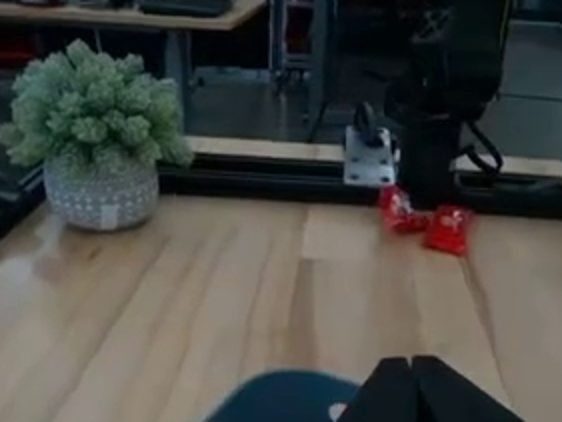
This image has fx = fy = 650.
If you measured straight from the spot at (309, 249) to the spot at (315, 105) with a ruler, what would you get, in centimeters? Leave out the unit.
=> 295.2
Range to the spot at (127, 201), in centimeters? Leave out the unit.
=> 55.4
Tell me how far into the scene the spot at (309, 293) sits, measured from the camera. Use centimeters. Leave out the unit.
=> 48.3
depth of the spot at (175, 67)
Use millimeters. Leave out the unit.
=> 2629
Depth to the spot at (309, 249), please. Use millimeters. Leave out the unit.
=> 550
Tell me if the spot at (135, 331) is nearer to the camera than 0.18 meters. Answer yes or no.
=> No.
